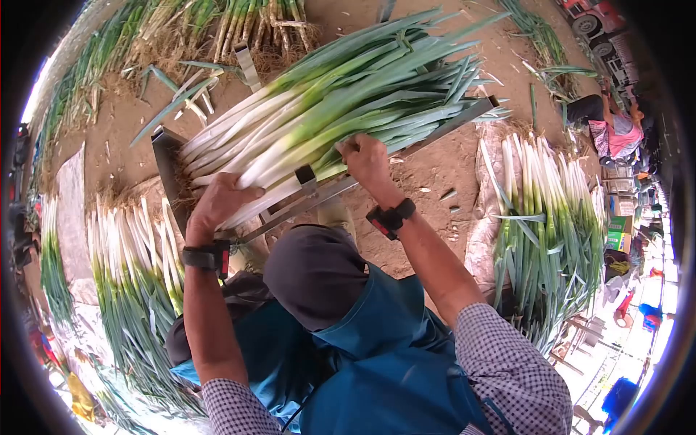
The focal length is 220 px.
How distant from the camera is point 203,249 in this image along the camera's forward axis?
0.276 metres

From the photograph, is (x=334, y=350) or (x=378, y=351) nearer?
(x=378, y=351)

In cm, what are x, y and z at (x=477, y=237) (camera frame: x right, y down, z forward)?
(54.5, 8.7, 81.8)

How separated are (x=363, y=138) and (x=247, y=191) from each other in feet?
0.733

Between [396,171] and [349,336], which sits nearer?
[349,336]

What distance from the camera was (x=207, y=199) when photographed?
0.293m

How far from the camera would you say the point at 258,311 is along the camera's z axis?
412mm

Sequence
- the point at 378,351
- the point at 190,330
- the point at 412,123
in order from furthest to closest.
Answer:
1. the point at 412,123
2. the point at 378,351
3. the point at 190,330

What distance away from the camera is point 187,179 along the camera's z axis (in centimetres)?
41.2

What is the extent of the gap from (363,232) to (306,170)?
495 millimetres

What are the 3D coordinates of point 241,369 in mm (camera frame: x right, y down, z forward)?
(-158, 228, 246)

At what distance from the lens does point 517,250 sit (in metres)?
0.815

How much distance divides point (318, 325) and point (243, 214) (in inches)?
11.70

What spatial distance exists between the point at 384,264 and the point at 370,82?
0.586 meters

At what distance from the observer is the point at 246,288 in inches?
20.49

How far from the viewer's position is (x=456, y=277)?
1.047ft

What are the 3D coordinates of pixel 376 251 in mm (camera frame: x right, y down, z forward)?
(100, 120, 766)

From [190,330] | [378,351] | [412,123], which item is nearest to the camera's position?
[190,330]

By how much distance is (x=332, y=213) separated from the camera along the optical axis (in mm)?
703

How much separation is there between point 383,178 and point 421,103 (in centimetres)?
20.4

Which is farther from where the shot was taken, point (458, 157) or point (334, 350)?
point (458, 157)

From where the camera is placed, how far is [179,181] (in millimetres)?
388

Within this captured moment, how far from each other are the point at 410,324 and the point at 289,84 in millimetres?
544
